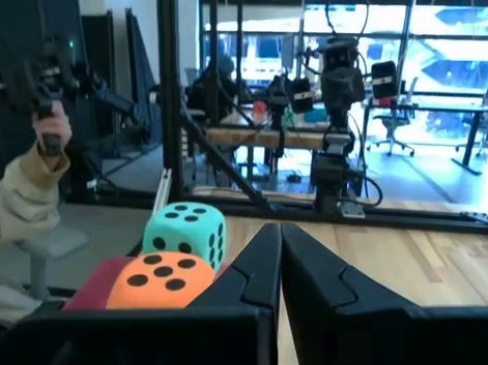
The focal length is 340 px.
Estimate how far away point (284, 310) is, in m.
0.488
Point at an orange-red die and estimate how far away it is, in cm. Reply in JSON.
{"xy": [165, 278], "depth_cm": 28.4}
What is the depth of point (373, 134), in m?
4.605
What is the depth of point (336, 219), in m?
0.769
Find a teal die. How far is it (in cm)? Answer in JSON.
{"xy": [185, 227], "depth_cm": 37.8}
